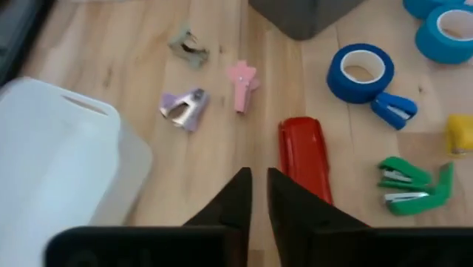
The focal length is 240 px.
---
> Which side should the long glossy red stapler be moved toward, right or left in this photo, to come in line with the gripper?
left
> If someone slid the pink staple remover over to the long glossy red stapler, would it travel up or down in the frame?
down
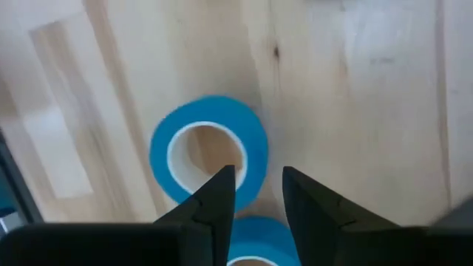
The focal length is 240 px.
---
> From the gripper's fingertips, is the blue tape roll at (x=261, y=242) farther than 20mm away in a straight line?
Yes.
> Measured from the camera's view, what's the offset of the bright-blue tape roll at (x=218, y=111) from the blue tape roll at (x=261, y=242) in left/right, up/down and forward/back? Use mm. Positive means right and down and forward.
[-22, -69, -12]
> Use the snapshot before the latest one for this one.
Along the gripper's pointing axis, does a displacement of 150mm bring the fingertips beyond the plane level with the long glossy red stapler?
Yes.
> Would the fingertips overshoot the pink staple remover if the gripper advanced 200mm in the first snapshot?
Yes.
